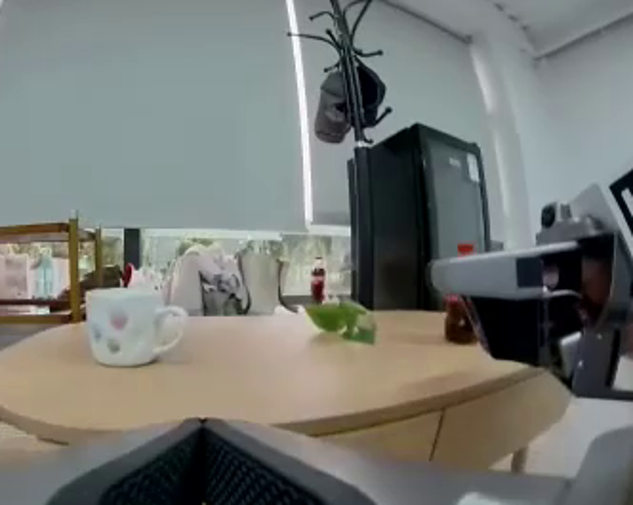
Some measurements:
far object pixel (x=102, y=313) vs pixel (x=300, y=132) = pixel (x=300, y=132)
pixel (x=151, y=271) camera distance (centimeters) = 98.6
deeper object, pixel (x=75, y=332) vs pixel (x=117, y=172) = pixel (x=117, y=172)
